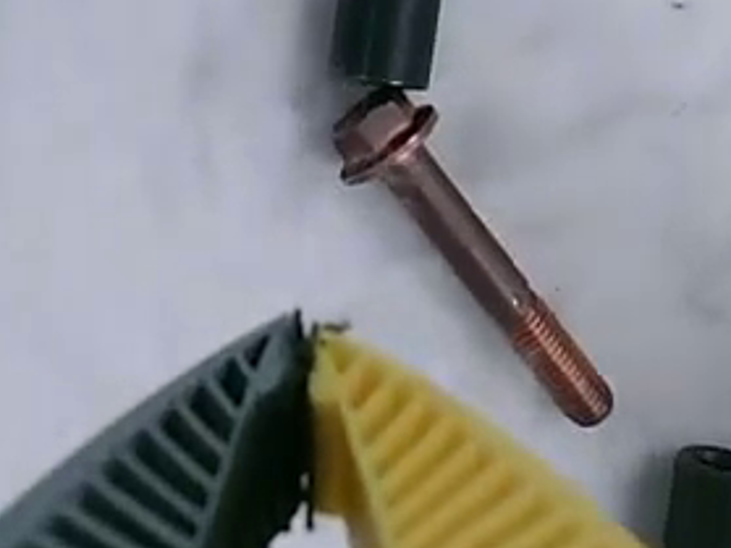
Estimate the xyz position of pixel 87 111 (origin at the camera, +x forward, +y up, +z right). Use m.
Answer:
(0.210, 0.029, -0.049)

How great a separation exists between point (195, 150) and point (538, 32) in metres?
0.07

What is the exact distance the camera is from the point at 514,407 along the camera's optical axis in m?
0.23

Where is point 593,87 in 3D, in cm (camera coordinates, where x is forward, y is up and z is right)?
(22.1, 3.5, 4.3)

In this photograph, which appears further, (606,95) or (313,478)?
(606,95)

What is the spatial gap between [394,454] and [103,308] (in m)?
0.12

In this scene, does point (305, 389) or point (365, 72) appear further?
point (365, 72)

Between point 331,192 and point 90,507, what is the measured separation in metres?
0.12

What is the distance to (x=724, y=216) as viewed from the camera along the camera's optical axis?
228mm

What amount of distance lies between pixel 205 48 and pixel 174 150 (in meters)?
0.02

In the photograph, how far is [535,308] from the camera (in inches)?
8.63

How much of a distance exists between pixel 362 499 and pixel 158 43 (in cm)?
12.4

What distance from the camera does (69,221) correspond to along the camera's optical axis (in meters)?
0.21

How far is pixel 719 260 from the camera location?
9.01 inches

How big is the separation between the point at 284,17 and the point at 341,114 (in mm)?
21

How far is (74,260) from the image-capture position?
21.3 cm

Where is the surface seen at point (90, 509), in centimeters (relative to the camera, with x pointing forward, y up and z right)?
(10.3, -2.0, -2.3)

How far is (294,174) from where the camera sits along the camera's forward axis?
0.709 feet

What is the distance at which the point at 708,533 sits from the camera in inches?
8.87

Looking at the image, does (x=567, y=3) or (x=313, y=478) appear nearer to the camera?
(x=313, y=478)

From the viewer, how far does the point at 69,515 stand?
100 mm
